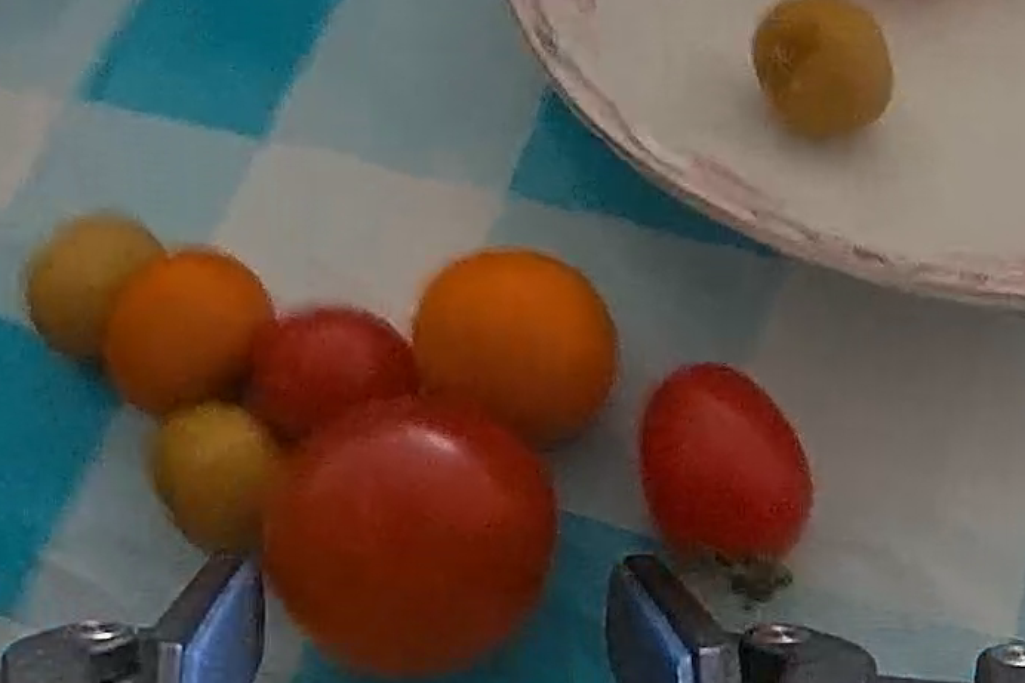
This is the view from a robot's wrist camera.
Of the two objects, the smaller red tomato near column 723, row 460 and the big red tomato near column 412, row 534, the one with the shorter real length is the smaller red tomato.
To place the big red tomato near column 412, row 534 at the smaller red tomato near column 723, row 460, the robot would have to move it horizontally to the right in the image.
